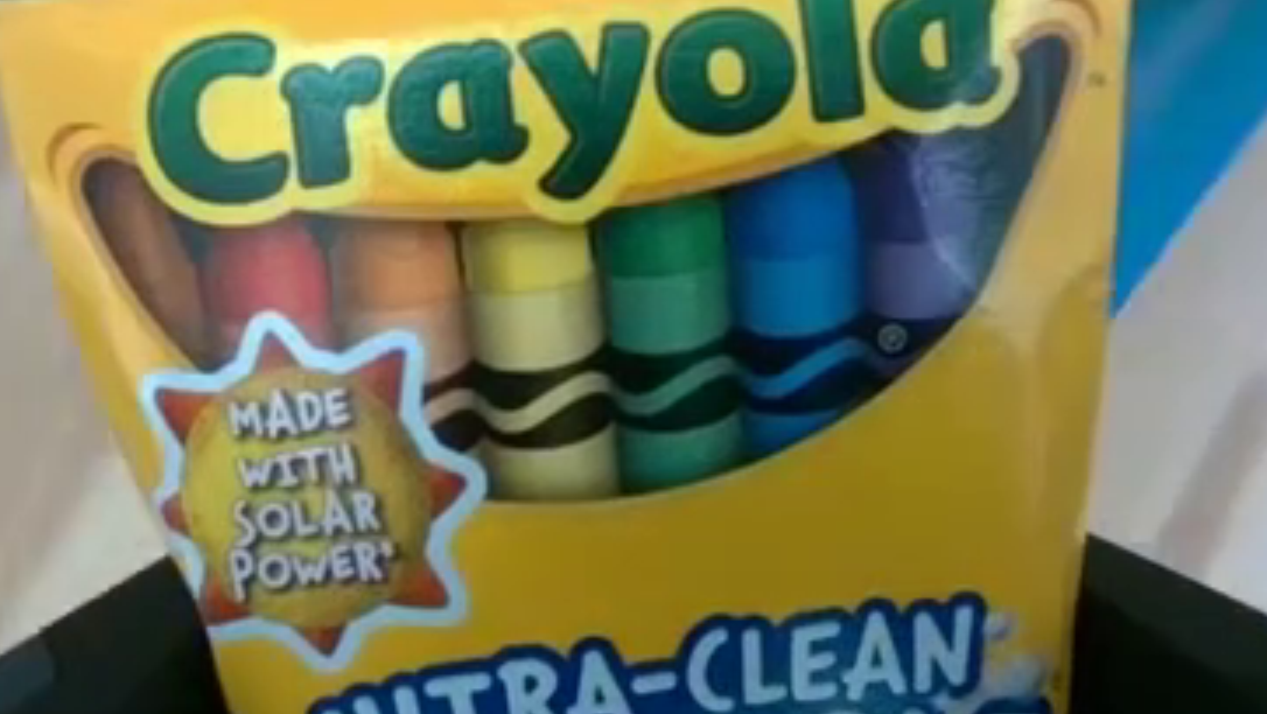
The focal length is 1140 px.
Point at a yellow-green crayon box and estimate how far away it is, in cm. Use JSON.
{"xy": [645, 705], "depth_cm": 7.1}
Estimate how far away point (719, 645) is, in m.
0.071
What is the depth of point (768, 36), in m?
0.062
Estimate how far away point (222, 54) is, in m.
0.063
